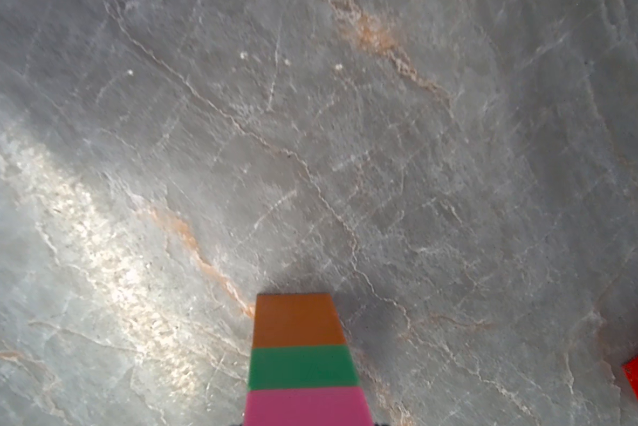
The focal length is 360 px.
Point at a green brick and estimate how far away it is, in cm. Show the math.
Position in the image: (290, 367)
Edges: (249, 369), (352, 365)
Size in pixels = √((352 - 249)² + (369 - 365)²) = 103 px
Physical size ≈ 2.9 cm
Depth = focal length · physical size / size in pixels = 360 · 2.9 / 103 = 10.1 cm
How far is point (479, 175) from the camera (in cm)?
14.6
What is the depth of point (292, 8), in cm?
12.4
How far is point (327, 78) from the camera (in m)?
0.131
